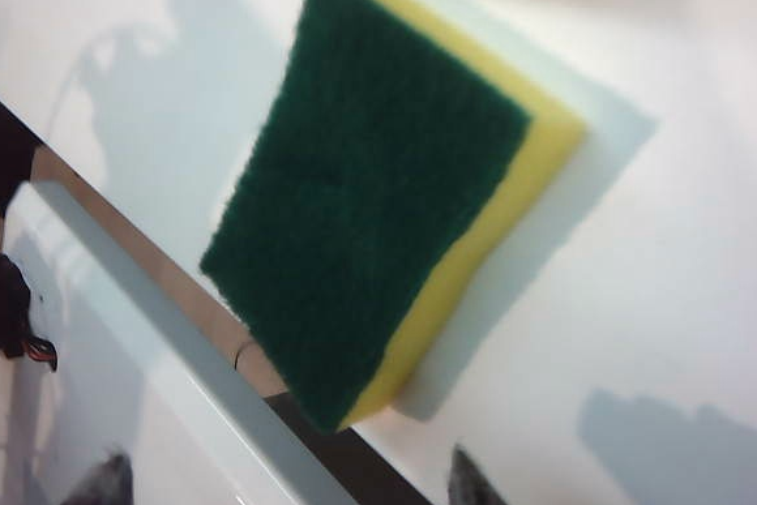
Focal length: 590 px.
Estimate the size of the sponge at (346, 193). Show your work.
Actual span ≈ 10.0 cm
Opposite edges: (249, 327), (463, 34)
Span in pixels = sqrt((463 - 249)^2 + (327 - 34)^2) = 363 px
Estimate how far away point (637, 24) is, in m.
0.122
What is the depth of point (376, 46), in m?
0.135
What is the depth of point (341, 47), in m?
0.142
